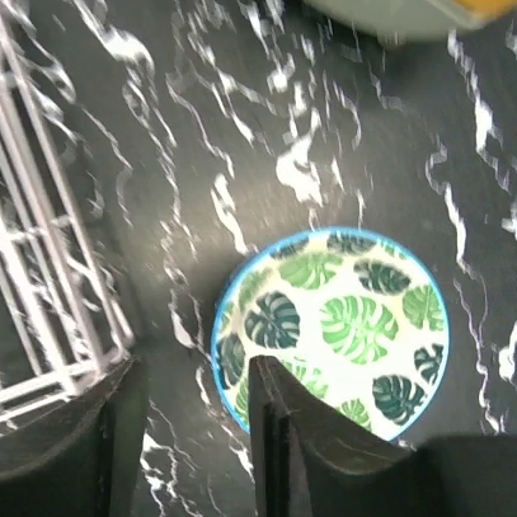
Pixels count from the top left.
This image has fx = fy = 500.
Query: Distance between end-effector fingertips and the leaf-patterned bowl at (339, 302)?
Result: ~0.162 m
